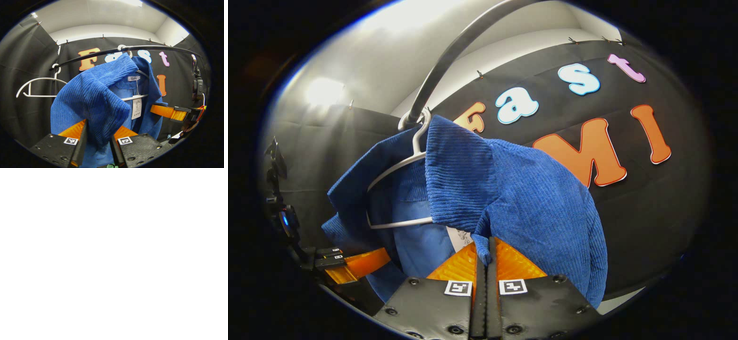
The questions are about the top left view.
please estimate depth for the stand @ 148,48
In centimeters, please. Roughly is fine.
Around 21 cm.

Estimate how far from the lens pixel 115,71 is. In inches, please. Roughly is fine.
Around 5 in.

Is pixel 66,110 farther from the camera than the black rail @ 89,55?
No.

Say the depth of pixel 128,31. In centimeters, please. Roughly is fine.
Around 105 cm.

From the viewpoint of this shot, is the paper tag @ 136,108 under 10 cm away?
No.

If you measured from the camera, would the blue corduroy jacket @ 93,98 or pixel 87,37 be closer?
The blue corduroy jacket @ 93,98.

